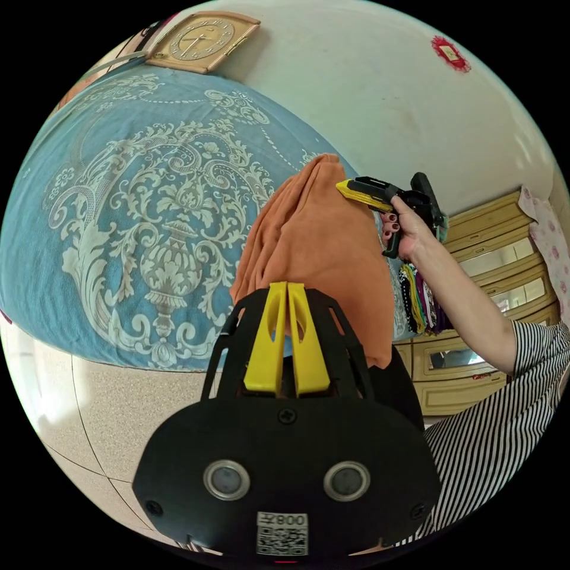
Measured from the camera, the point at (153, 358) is 0.152 m away.
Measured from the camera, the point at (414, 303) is 0.829 m away.
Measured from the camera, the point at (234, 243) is 0.252 m away.
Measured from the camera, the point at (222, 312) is 0.209 m away.
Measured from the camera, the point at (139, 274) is 0.151 m away.
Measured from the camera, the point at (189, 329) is 0.176 m away.
